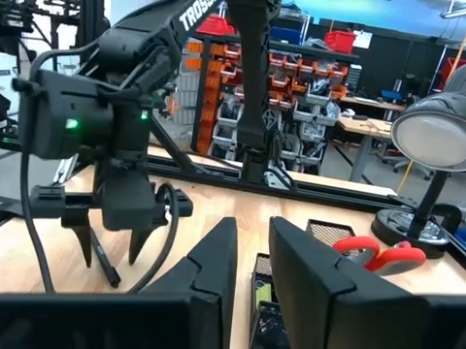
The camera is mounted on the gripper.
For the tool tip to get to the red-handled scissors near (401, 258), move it 0.123m right, 0.083m down and 0.099m forward.
